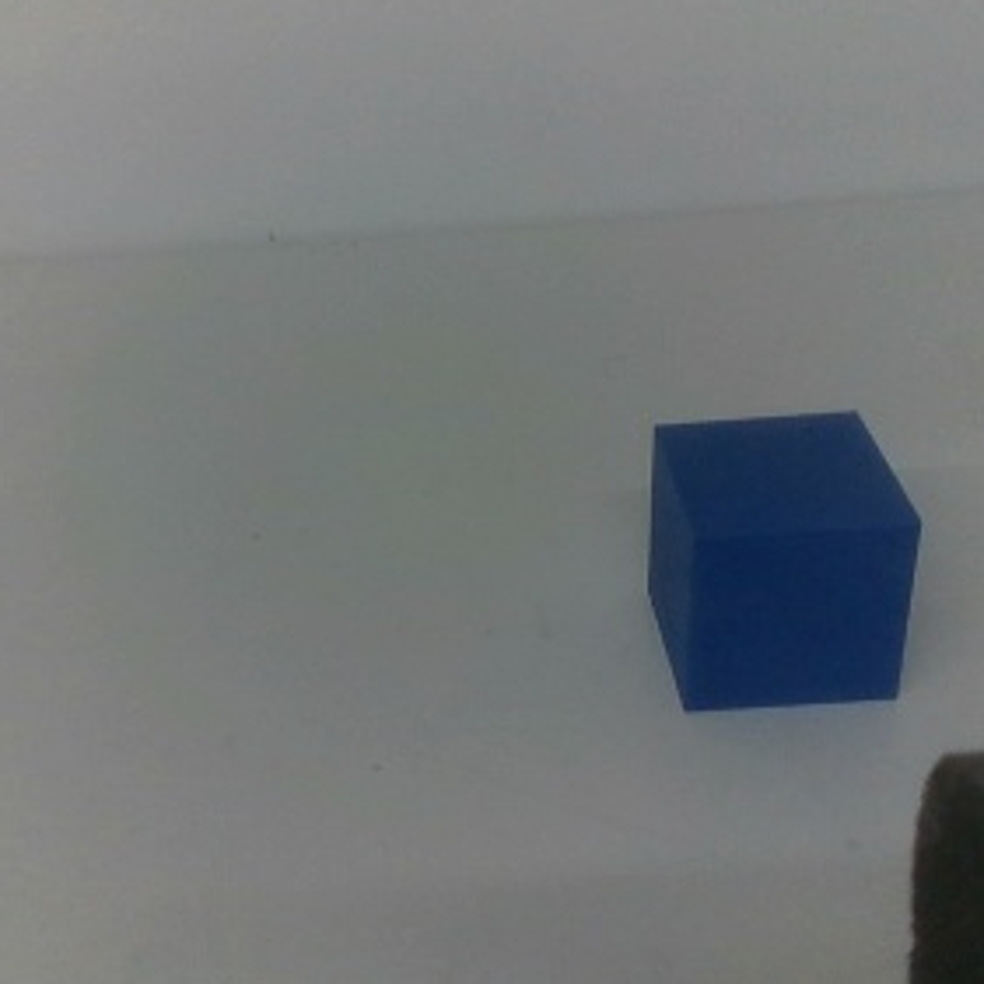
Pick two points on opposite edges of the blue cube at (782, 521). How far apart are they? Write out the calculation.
Real span: about 6.9 cm
Edges: (776, 416), (793, 703)
Apparent span = sqrt((793 - 776)^2 + (703 - 416)^2) = 288 px
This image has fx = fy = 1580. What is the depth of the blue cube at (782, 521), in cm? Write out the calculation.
Depth = focal length * real span / apparent span = 1580 * 6.9 / 288 = 37.9 cm
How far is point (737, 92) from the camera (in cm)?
59.6
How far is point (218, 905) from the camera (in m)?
0.329
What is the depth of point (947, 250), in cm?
57.3
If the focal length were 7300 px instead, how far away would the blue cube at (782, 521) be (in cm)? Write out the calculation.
Depth = focal length * real span / apparent span = 7300 * 6.9 / 288 = 174.9 cm
